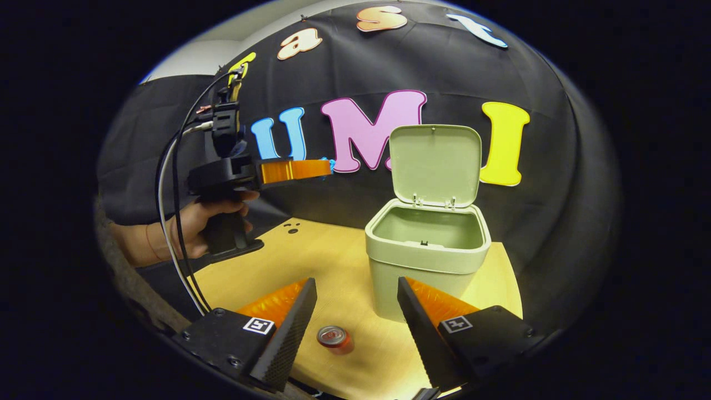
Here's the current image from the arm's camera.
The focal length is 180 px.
How far is the tabletop at (x=333, y=266) from where the picture was taken (cm)? Answer in JSON. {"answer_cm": 55.8}
Which sits closer to the camera, the spot at pixel (x=386, y=322) or the spot at pixel (x=434, y=269), in this frame? Answer in JSON. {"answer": "spot at pixel (x=434, y=269)"}
How far off is the bin at (x=424, y=261) from whoever took this picture (cm)? Answer in JSON. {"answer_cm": 21.5}
From where the camera stands, is the spot at pixel (x=341, y=129) or the spot at pixel (x=294, y=211) closer? Answer in JSON. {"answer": "spot at pixel (x=341, y=129)"}
i need the depth for the spot at pixel (x=422, y=159)
Answer in cm. Answer in JSON. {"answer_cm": 33.8}
How far away does the spot at pixel (x=342, y=202) sit from the point where this was shot (cm)? Answer in JSON. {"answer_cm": 72.7}
I want to know how far the spot at pixel (x=370, y=181) is from the camera. Answer in cm. Answer in JSON. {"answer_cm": 62.0}
What is the Euclidean distance between the tabletop at (x=333, y=266) and the bin at (x=424, y=261) (cm)? Answer in JSON. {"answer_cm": 40.7}
